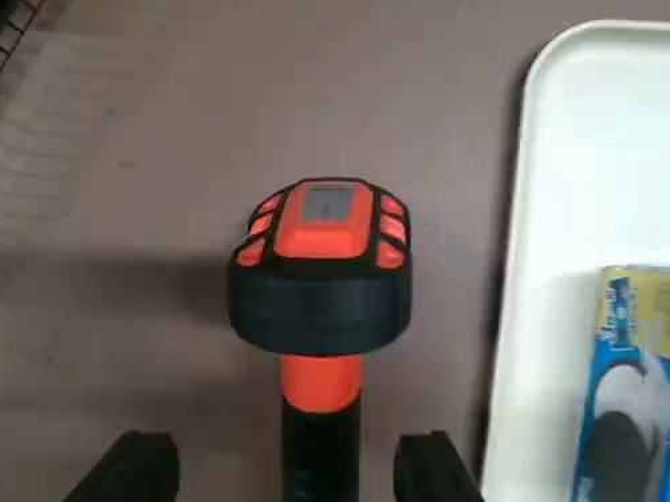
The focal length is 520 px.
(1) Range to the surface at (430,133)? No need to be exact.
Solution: 10 inches
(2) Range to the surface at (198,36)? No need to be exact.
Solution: 10 inches
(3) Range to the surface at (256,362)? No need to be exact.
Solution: 10 inches
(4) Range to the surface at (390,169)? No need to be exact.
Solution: 10 inches
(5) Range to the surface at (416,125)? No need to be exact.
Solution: 10 inches
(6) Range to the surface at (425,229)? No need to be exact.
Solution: 10 inches
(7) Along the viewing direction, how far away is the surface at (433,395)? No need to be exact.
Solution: 10 inches
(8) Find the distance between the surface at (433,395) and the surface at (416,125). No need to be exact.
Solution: 5 inches
